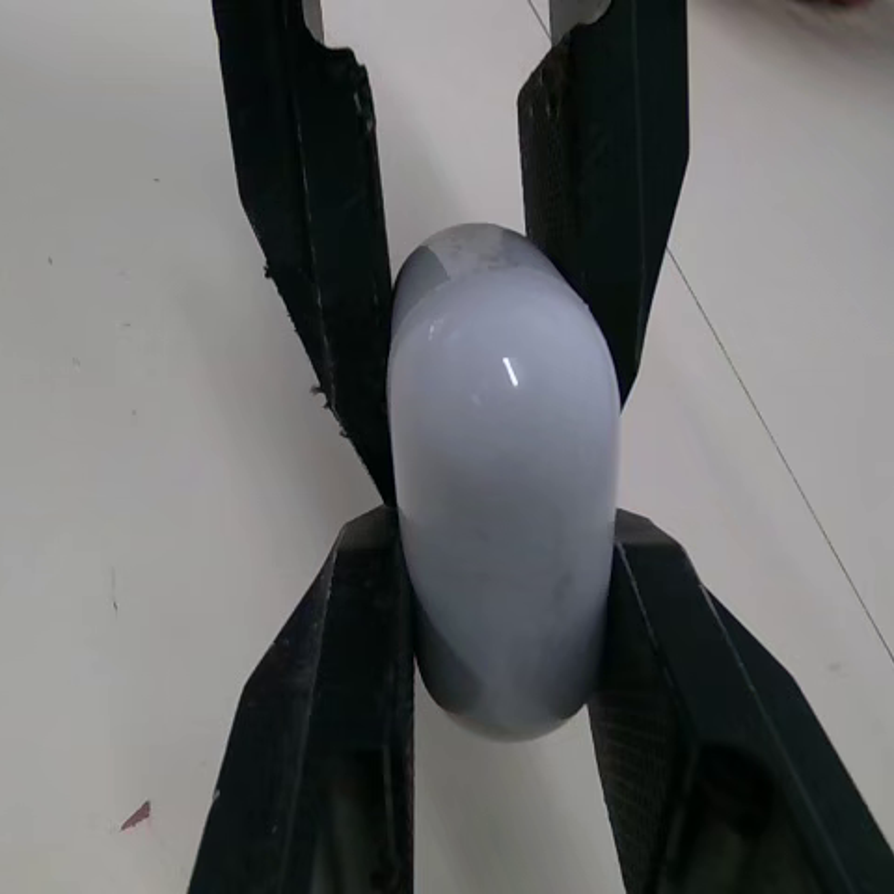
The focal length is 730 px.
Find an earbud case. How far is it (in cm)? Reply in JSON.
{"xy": [503, 541], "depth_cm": 6.5}
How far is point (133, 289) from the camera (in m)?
0.210
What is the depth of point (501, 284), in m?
0.068
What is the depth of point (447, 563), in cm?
6.8
